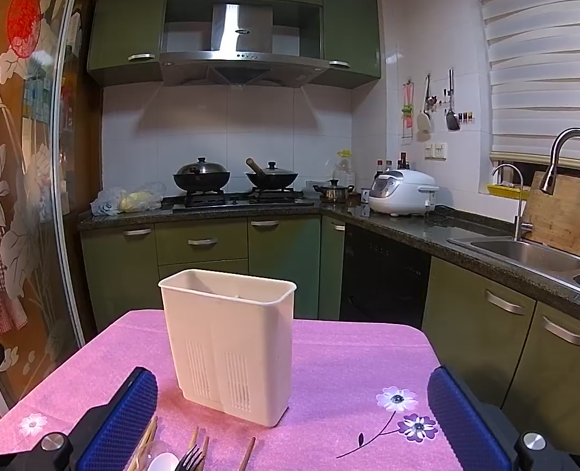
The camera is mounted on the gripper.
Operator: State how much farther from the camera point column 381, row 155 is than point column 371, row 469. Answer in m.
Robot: roughly 1.75 meters
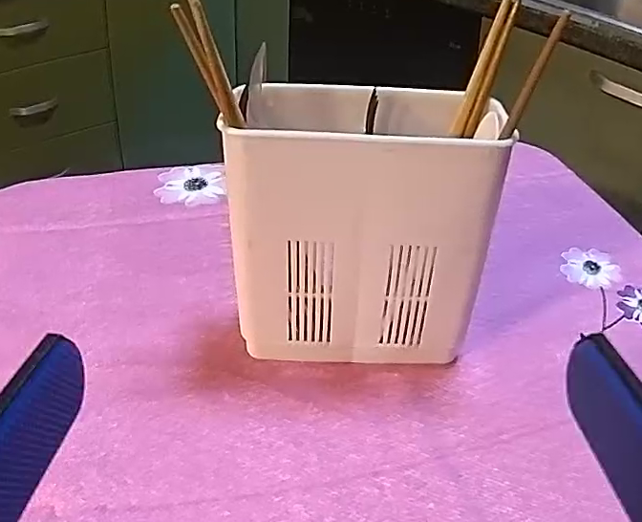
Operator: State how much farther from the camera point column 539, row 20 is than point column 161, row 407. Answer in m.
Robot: roughly 0.53 meters
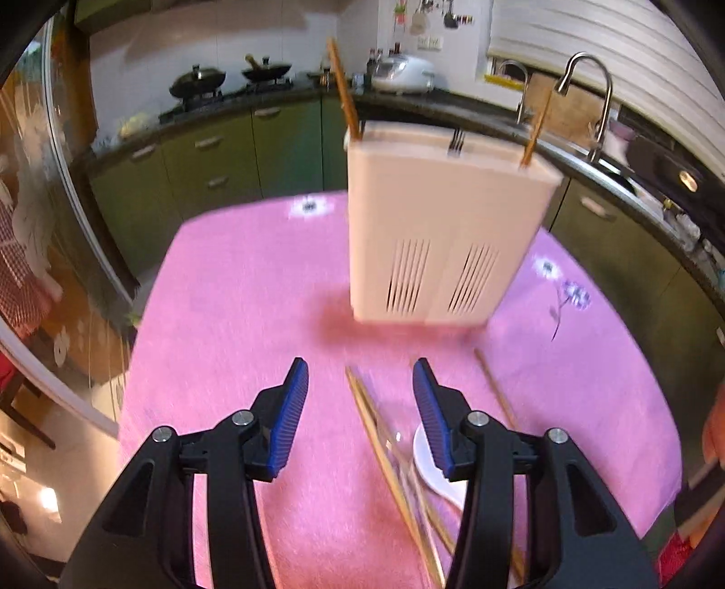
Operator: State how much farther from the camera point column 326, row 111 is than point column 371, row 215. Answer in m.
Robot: roughly 1.10 meters
